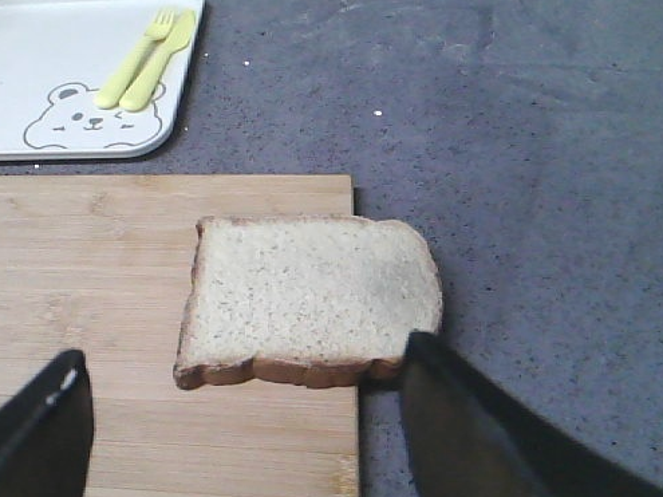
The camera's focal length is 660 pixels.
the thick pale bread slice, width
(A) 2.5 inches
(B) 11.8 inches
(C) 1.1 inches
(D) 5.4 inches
D
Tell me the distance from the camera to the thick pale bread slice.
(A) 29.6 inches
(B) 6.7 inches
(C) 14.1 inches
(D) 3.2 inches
C
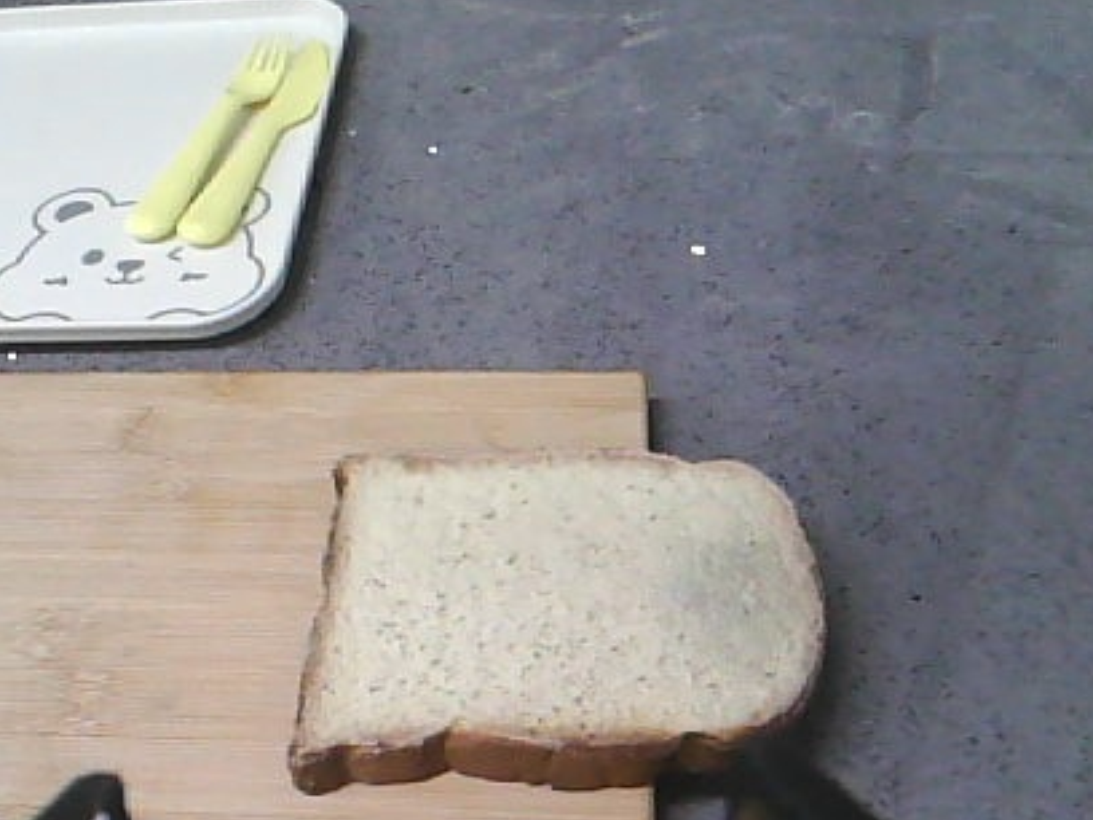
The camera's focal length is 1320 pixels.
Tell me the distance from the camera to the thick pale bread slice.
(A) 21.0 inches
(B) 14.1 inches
B
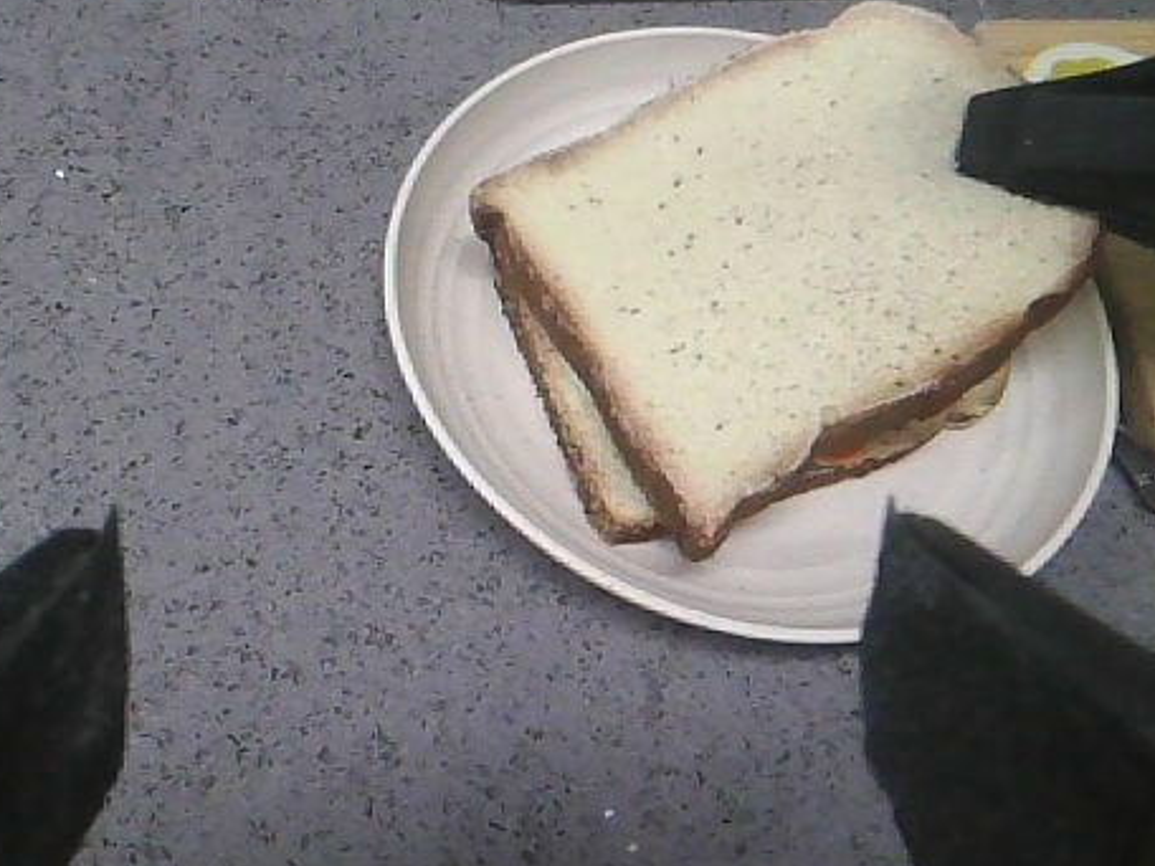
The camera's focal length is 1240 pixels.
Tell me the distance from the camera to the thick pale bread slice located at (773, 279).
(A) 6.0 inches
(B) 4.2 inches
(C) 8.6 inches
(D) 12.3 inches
D
